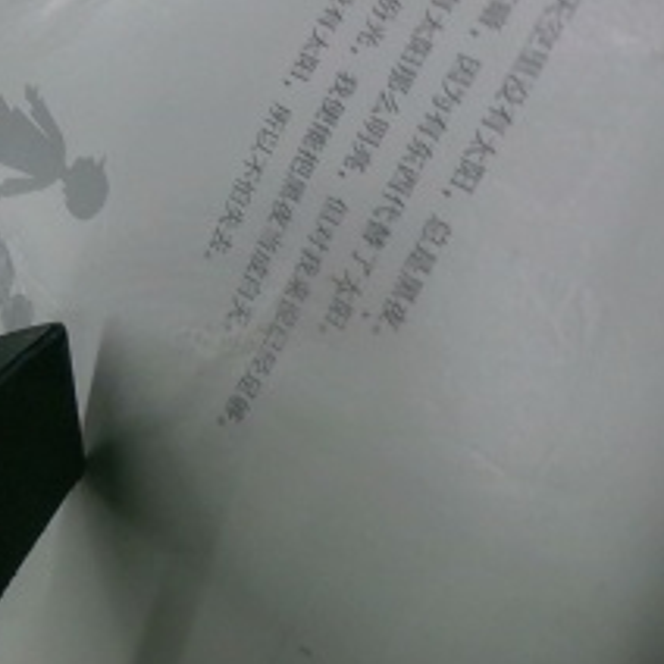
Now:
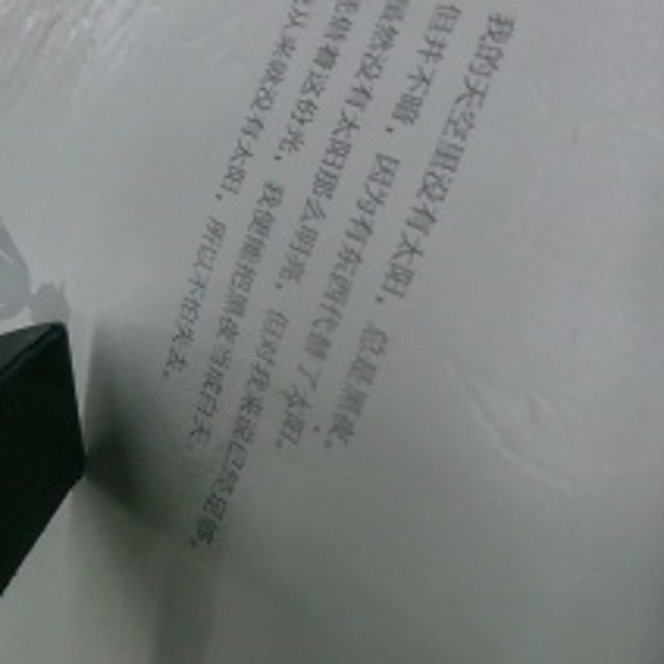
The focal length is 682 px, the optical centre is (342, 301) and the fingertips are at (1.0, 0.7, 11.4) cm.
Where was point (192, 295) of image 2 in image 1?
[246, 178]
